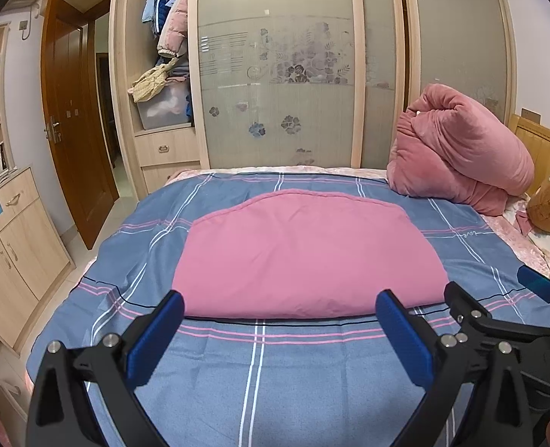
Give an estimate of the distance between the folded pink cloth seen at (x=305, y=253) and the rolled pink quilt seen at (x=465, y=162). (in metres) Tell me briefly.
About 0.672 meters, straight-line.
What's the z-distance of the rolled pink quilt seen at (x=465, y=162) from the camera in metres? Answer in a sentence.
The rolled pink quilt seen at (x=465, y=162) sits about 0.584 meters away.
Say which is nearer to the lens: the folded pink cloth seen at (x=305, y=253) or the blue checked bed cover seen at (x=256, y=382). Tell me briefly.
the blue checked bed cover
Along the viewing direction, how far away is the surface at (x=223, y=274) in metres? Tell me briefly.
About 0.400 meters.
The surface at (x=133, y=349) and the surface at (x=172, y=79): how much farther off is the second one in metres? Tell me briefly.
0.878 meters.
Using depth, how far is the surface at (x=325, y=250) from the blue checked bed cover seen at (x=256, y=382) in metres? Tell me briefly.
Looks like 0.259 meters.
